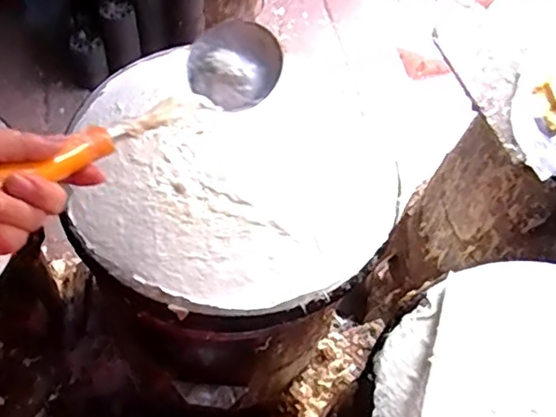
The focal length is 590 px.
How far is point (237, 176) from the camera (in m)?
0.642
